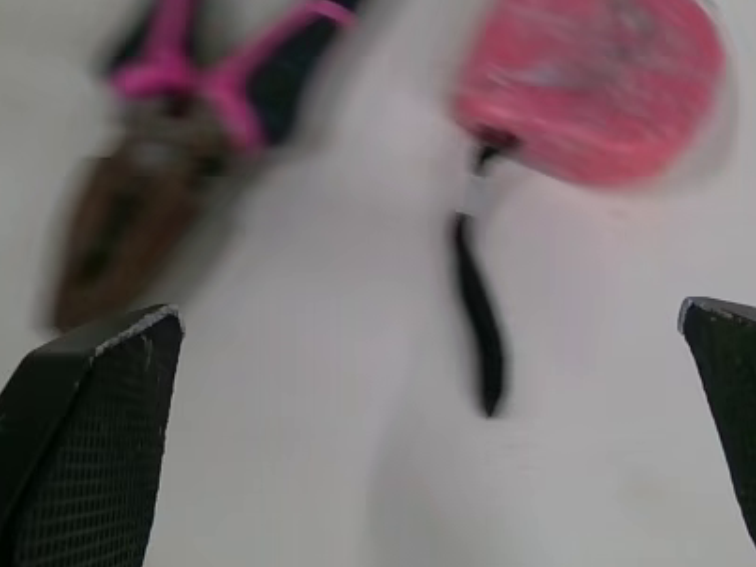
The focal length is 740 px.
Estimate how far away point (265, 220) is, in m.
0.169
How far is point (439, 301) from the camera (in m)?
0.163
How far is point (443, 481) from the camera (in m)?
0.149
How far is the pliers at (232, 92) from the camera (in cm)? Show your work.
Actual span ≈ 4.6 cm
Endpoints: (125, 34), (293, 125)
Apparent span = √((293 − 125)² + (125 − 34)²) = 191 px
Depth = focal length × actual span / apparent span = 740 × 4.6 / 191 = 17.8 cm
